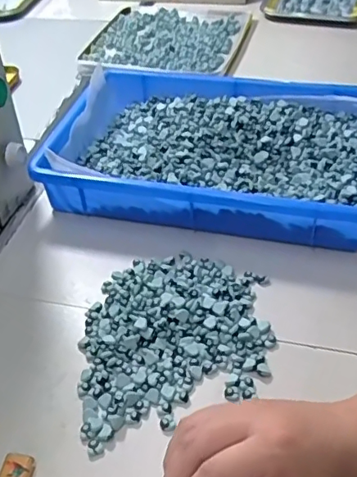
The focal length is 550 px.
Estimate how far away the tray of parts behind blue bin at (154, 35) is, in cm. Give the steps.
Endpoints: (90, 40), (244, 41)
Physical span ~ 25.5 cm
Span in pixels = sqrt((244 - 90)**2 + (41 - 40)**2) = 154 px
Distance from the camera = focal length * physical span / span in pixels = 550 * 25.5 / 154 = 91.1 cm
